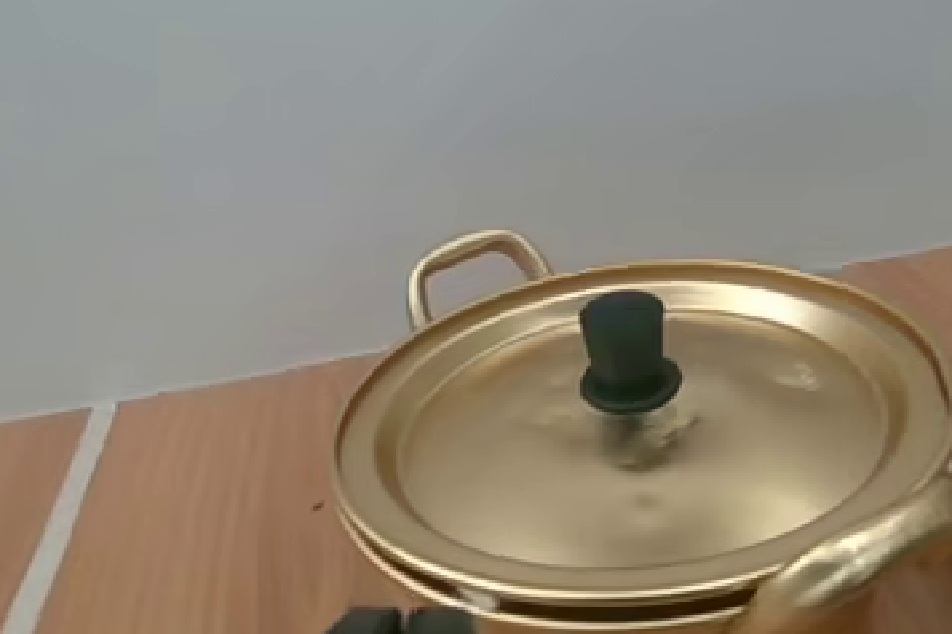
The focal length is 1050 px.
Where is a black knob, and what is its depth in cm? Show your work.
Location: (627, 381)
Edge pixels: (631, 290), (631, 413)
Size in the image = 413 - 290 = 123 px
True size ≈ 3.3 cm
Depth = focal length * true size / size in the image = 1050 * 3.3 / 123 = 28.2 cm
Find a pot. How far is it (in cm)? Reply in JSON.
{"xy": [664, 469], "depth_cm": 25.7}
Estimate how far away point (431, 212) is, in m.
0.462
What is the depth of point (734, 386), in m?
0.286
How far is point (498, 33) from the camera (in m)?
0.426
